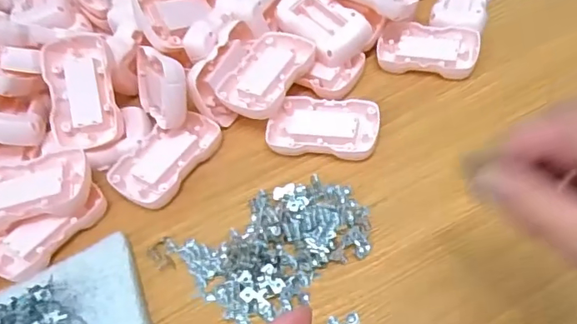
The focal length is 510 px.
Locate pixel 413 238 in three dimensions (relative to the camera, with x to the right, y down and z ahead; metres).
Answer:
(0.088, 0.054, 0.348)

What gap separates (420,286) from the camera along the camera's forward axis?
0.327 meters

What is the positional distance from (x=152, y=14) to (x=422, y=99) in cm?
23.9

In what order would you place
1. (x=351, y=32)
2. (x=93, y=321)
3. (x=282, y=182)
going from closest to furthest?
(x=93, y=321) → (x=282, y=182) → (x=351, y=32)

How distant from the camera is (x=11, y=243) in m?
0.400

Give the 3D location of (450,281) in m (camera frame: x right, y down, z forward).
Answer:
(0.108, 0.079, 0.323)

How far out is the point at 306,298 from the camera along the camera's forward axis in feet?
1.105

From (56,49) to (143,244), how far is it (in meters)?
0.181

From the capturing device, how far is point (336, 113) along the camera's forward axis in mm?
423

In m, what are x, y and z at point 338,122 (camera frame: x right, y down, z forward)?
(0.042, -0.032, 0.416)

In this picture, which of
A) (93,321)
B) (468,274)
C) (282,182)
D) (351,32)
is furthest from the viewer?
(351,32)

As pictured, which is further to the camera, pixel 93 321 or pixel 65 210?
pixel 65 210

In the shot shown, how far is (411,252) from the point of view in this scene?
34.3 cm

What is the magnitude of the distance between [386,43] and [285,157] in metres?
0.147

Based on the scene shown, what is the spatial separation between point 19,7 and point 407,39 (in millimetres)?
370

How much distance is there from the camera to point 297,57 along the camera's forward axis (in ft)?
1.506

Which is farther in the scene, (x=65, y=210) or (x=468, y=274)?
(x=65, y=210)

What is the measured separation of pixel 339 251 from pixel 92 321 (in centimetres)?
17.1

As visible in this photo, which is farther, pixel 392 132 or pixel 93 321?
pixel 392 132

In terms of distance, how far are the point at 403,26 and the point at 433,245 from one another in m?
0.227

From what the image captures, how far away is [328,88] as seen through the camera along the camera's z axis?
17.75 inches

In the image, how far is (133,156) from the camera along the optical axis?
0.436 meters

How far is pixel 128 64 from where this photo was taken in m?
0.483
